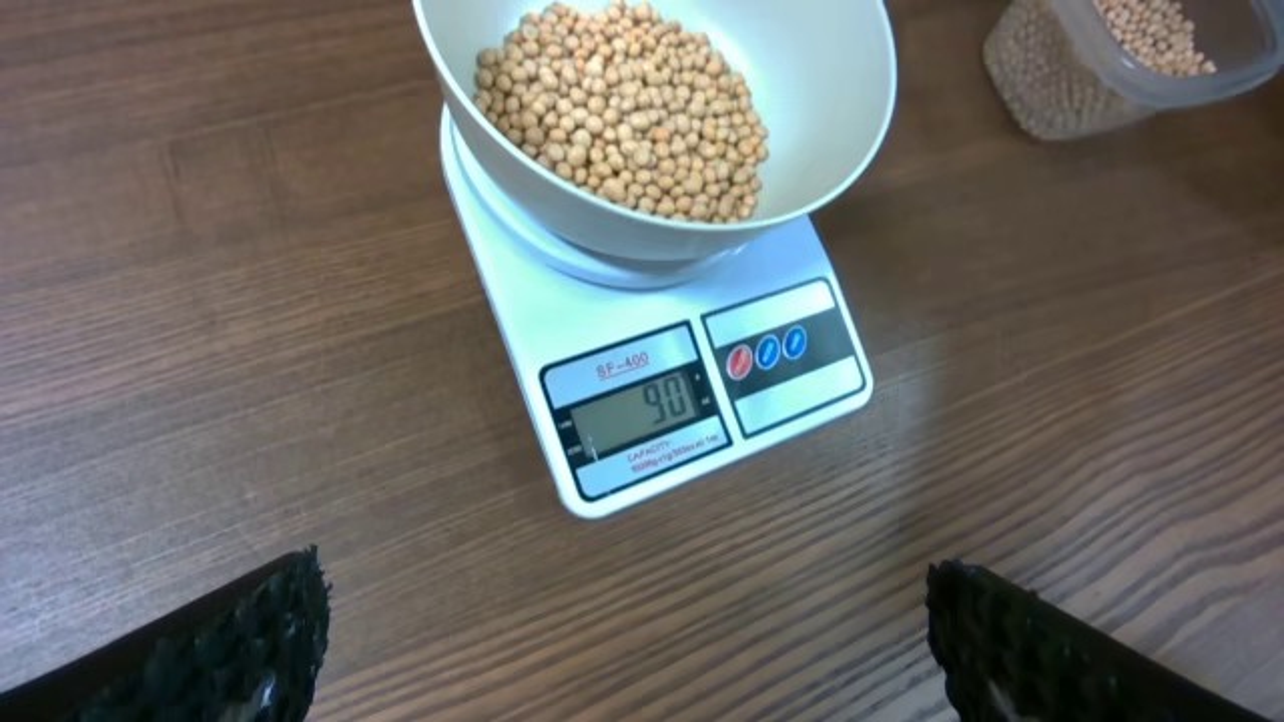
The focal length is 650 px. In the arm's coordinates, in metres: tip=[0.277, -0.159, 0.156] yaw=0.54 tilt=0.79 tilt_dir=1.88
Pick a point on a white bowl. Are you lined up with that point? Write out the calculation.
White bowl: pixel (809, 49)
Spot straight below the gripper: (538, 577)
Error right in the image: about 0.090 m
Error up in the image: about 0.205 m
Image right, in the arm's axes = (cos(yaw), sin(yaw)) = (cos(0.54), sin(0.54)) = (0.858, 0.514)
Image up, in the arm's axes = (-sin(yaw), cos(yaw)) = (-0.514, 0.858)
Move = error right * image right + error up * image up = 0.090 * (0.858, 0.514) + 0.205 * (-0.514, 0.858) = (-0.028, 0.222) m
New position = tip + move = (0.277, -0.159) + (-0.028, 0.222) = (0.249, 0.063) m
Distance to move = sqrt((-0.028)^2 + 0.222^2) = 0.224 m
Lined up (within 0.02 m)? 0.224 >= 0.02, so no
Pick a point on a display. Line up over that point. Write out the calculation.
Display: pixel (616, 420)
Spot straight below the gripper: (538, 577)
Error right in the image: about 0.025 m
Error up in the image: about 0.060 m
Image right, in the arm's axes = (cos(yaw), sin(yaw)) = (cos(0.54), sin(0.54)) = (0.858, 0.514)
Image up, in the arm's axes = (-sin(yaw), cos(yaw)) = (-0.514, 0.858)
Move = error right * image right + error up * image up = 0.025 * (0.858, 0.514) + 0.060 * (-0.514, 0.858) = (-0.009, 0.064) m
New position = tip + move = (0.277, -0.159) + (-0.009, 0.064) = (0.268, -0.095) m
Distance to move = sqrt((-0.009)^2 + 0.064^2) = 0.065 m
Lined up before moving (within 0.02 m)? 0.065 >= 0.02, so no
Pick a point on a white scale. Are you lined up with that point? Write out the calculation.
White scale: pixel (689, 362)
Spot straight below the gripper: (538, 577)
Error right in the image: about 0.055 m
Error up in the image: about 0.085 m
Image right, in the arm's axes = (cos(yaw), sin(yaw)) = (cos(0.54), sin(0.54)) = (0.858, 0.514)
Image up, in the arm's axes = (-sin(yaw), cos(yaw)) = (-0.514, 0.858)
Move = error right * image right + error up * image up = 0.055 * (0.858, 0.514) + 0.085 * (-0.514, 0.858) = (0.003, 0.101) m
New position = tip + move = (0.277, -0.159) + (0.003, 0.101) = (0.280, -0.058) m
Distance to move = sqrt(0.003^2 + 0.101^2) = 0.101 m
Lined up (within 0.02 m)? 0.101 >= 0.02, so no
